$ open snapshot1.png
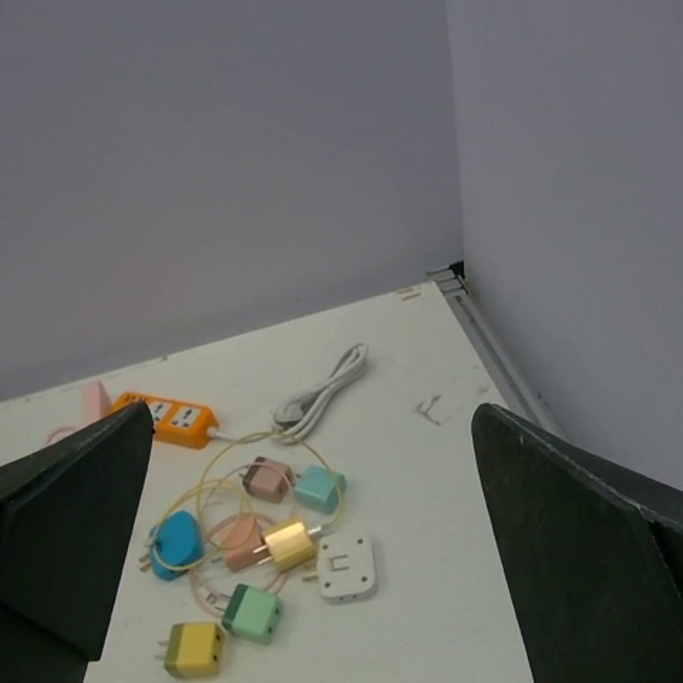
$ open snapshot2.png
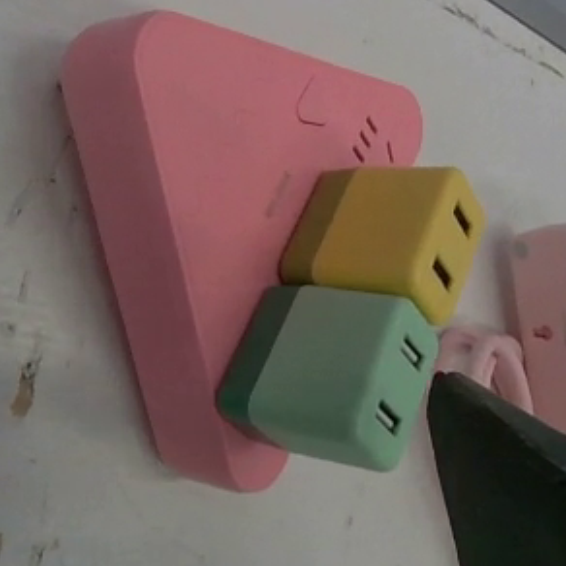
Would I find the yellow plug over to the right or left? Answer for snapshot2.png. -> right
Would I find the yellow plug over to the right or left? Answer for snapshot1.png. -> left
